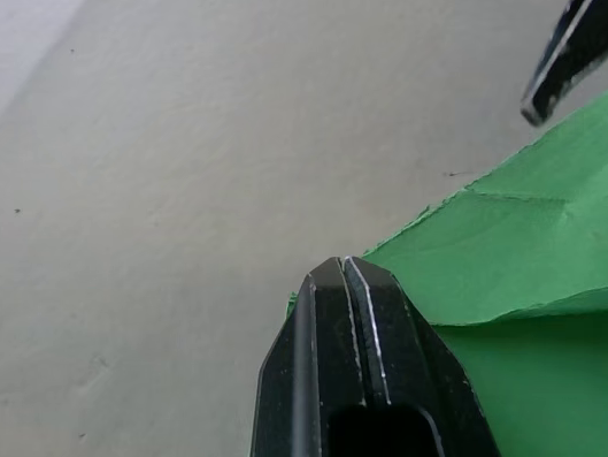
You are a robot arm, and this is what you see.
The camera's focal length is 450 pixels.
depth of the surface at (340, 175)
A rough figure will do.
=> approximately 118 millimetres
Need depth of the surface at (295, 173) from the camera. A rough figure will do.
=> approximately 120 millimetres
How far does the surface at (340, 175) sit from the surface at (0, 172)? A rough figure will do.
=> approximately 99 millimetres
Check whether the surface at (314, 106) lies at a greater depth than the surface at (195, 366). Answer yes or no.
=> yes
Give the depth of the surface at (208, 379) relative to the camera. A rough figure will do.
=> approximately 96 millimetres
